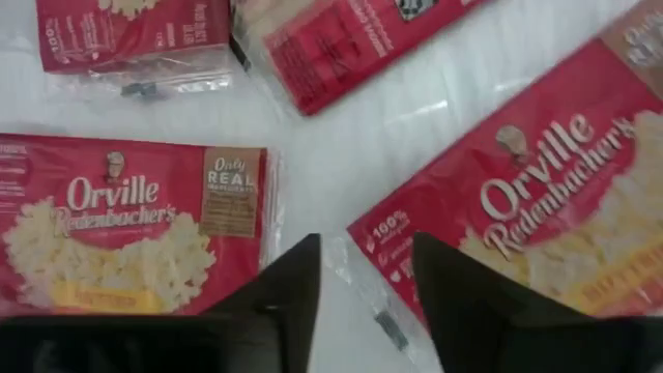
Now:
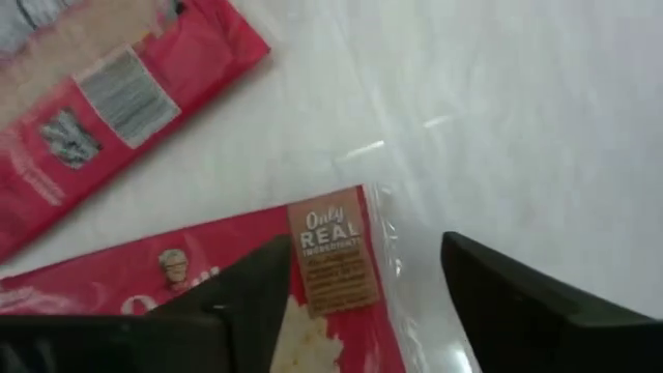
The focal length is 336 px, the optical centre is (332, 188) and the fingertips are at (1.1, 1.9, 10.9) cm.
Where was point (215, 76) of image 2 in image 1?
out of view
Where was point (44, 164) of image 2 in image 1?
[382, 13]
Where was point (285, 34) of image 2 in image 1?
out of view
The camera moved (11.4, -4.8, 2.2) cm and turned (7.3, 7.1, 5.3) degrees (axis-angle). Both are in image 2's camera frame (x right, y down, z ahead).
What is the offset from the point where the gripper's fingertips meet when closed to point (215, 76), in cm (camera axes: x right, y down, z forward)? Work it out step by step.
Match in image 1: out of view, so can't triangulate
Depth ≈ 13.6 cm
Right of the camera = (x - centre x) * depth / focal length = (215 - 332) * 13.6 / 336 = -4.7 cm
Down from the camera = (y - centre y) * depth / focal length = (76 - 188) * 13.6 / 336 = -4.5 cm
Offset = (right, down, depth) - fingertips = (-4.7, -4.5, 13.6) - (1.1, 1.9, 10.9) = (-5.8, -6.4, 2.7) cm
Between the fingers? no
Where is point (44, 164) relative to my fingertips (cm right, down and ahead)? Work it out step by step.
Match in image 1: (382, 13)
Lens distortion: small
Corrected for the turn = (382, 13) rotated by (-7.3, -7.1, -5.3) degrees = (325, 64)
Parallax in x = 325 - 44 = 281 px
Pixels from centre = 325 - 332 = -7 px
Depth = (focal length * move right - pixels from centre * move ahead) / parallax = (336 * 11.4 - (-7) * 2.2) / 281 = (3830.4 - (-15.4)) / 281 = 3845.8 / 281 = 13.7 cm
Right of the camera ≈ -11.9 cm
Down from the camera ≈ -1.0 cm
Offset = (right, down, depth) - fingertips = (-11.9, -1.0, 13.7) - (1.1, 1.9, 10.9) = (-13.0, -2.9, 2.8) cm
Between the fingers? no
